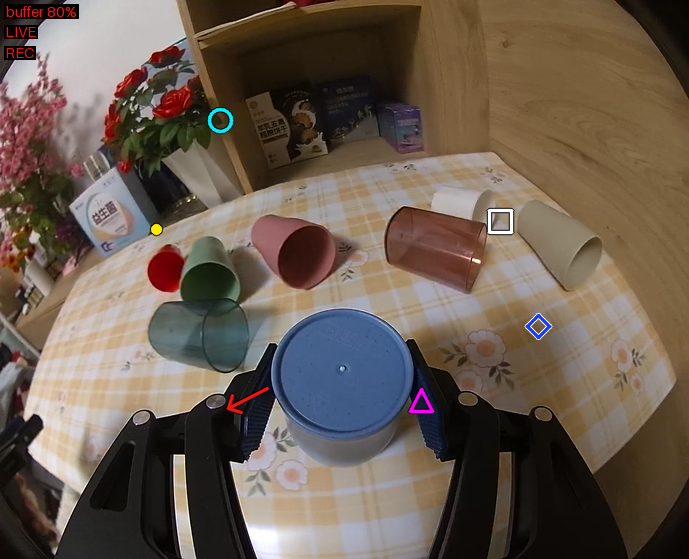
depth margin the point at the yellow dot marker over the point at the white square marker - 30.5 centimetres.
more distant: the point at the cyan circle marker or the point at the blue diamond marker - The point at the cyan circle marker.
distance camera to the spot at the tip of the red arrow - 7.1 centimetres.
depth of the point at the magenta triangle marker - 8.6 centimetres.
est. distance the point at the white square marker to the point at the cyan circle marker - 49.9 centimetres.
